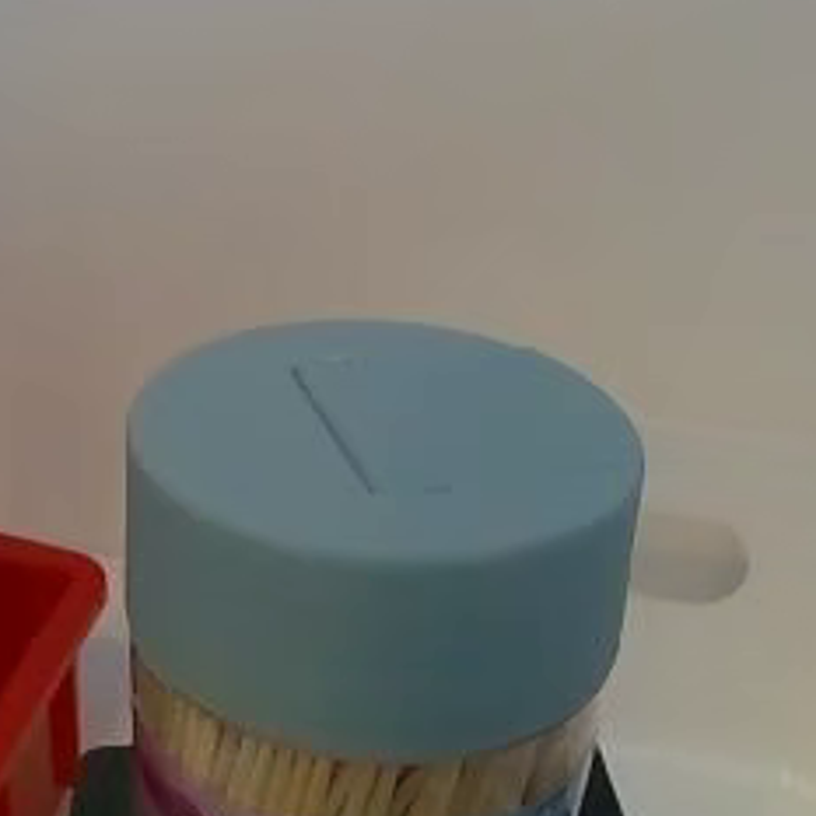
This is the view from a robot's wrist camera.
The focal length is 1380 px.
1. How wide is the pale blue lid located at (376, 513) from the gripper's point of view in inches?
approximately 1.7 inches
